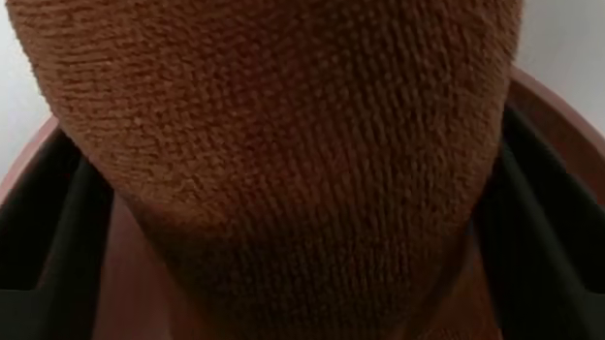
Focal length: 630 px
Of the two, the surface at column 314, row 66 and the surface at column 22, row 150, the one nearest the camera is the surface at column 314, row 66.
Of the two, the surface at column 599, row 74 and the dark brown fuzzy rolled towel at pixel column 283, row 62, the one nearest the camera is the dark brown fuzzy rolled towel at pixel column 283, row 62.
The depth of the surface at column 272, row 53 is 71 mm.
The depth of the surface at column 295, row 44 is 71 mm.
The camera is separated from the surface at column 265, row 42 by 71 mm.
